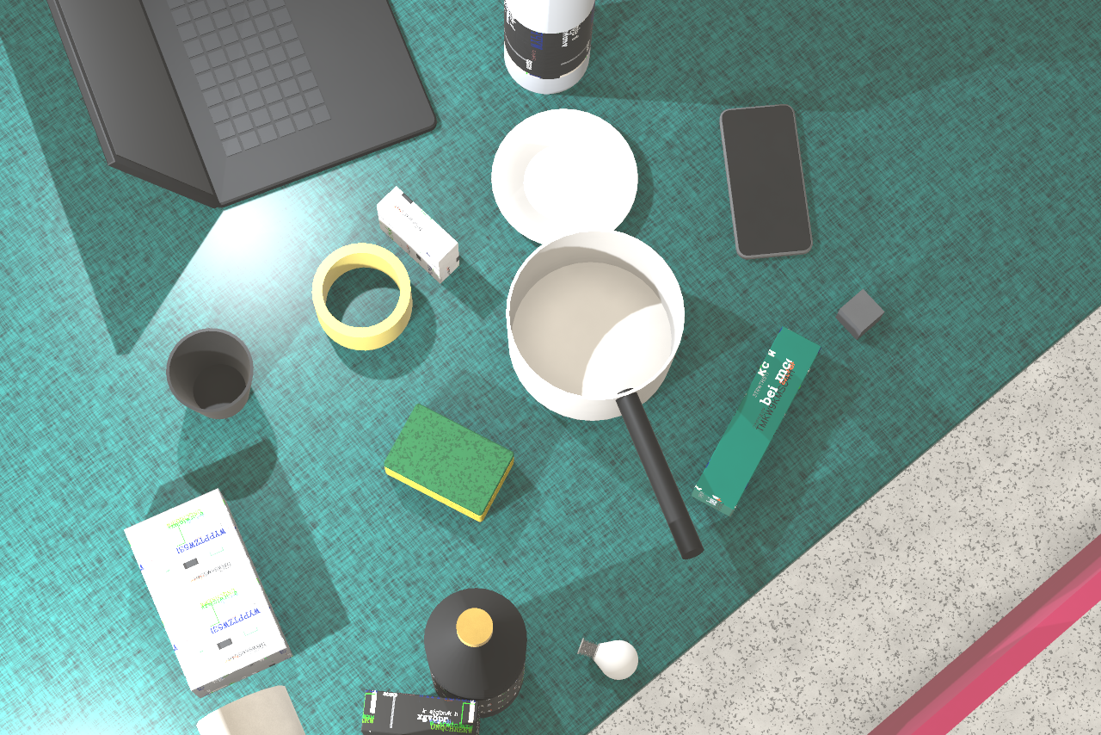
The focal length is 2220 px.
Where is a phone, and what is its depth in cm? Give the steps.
Location: (765, 182)
Edges: (756, 107), (775, 256)
Apparent size = sqrt((775 - 756)^2 + (256 - 107)^2) = 150 px
Physical size ≈ 15.9 cm
Distance = focal length * physical size / apparent size = 2220 * 15.9 / 150 = 235.3 cm
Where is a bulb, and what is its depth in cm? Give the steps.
Location: (612, 657)
Edges: (580, 647), (636, 665)
Apparent size = sqrt((636 - 580)^2 + (665 - 647)^2) = 59 px
Physical size ≈ 5.6 cm
Distance = focal length * physical size / apparent size = 2220 * 5.6 / 59 = 210.7 cm
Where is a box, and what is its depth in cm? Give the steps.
Location: (756, 421)
Edges: (710, 506), (802, 335)
Apparent size = sqrt((802 - 710)^2 + (506 - 335)^2) = 194 px
Physical size ≈ 19.2 cm
Distance = focal length * physical size / apparent size = 2220 * 19.2 / 194 = 219.7 cm
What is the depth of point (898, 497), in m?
2.827
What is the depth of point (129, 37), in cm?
219.0
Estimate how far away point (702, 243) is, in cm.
223.3
